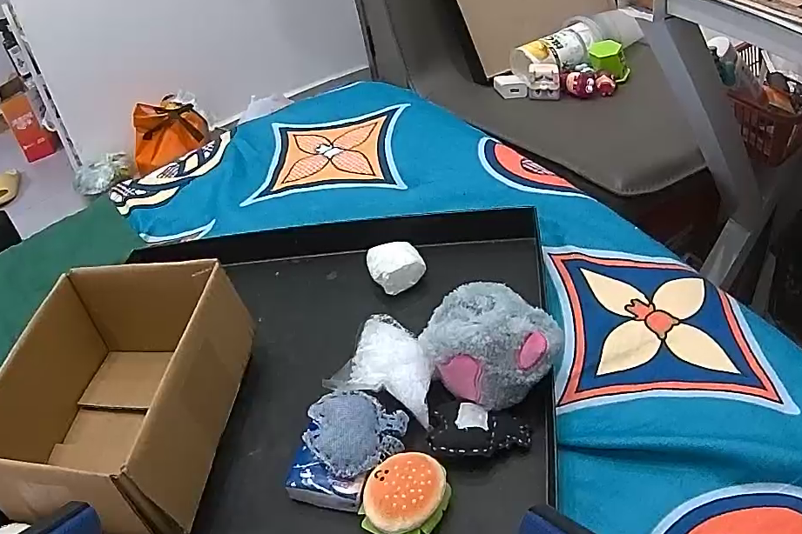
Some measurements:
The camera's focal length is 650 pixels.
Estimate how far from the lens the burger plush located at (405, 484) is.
37.9 centimetres

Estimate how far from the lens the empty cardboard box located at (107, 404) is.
51.7 centimetres

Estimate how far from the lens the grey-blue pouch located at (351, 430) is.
40.6 centimetres

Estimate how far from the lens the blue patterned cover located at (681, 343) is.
42.5 centimetres

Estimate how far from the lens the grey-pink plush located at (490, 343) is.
38.9 centimetres

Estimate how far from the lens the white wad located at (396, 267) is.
51.7 centimetres

